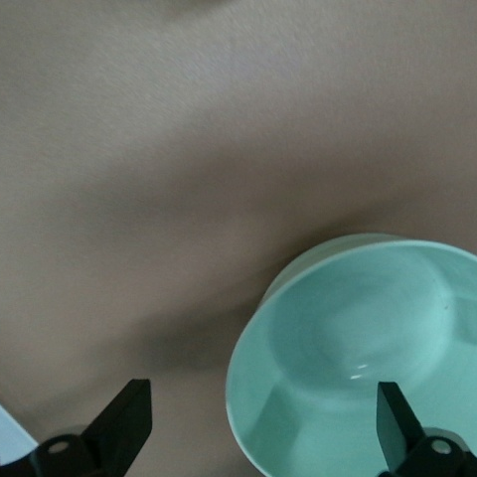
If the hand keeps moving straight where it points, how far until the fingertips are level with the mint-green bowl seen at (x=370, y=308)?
1.0in.
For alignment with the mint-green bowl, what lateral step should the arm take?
1.9in to the right.
